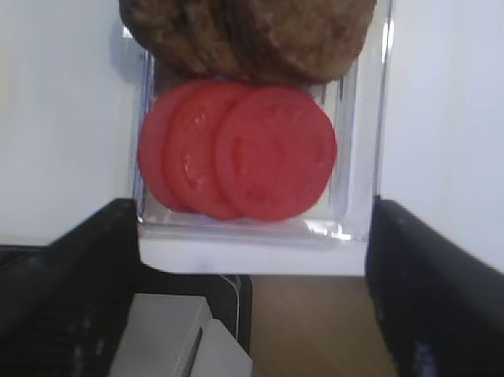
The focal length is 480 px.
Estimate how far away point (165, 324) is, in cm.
83.4
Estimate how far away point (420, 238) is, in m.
0.096
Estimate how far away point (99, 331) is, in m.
0.096
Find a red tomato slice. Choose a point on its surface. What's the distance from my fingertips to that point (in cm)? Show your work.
Where the fingertips would meet: at (253, 234), depth ≈ 12.2 cm
Red tomato slice: at (275, 141), depth ≈ 27.6 cm
Forward = object depth - fingertip depth = 27.6 - 12.2 = 15.4 cm
Right of the fingertips ≈ 1.2 cm
Down from the fingertips ≈ -2.2 cm
Total distance = sqrt(forward^2 + right^2 + down^2) = sqrt(15.4^2 + 1.2^2 + (-2.2)^2) = 15.6 cm
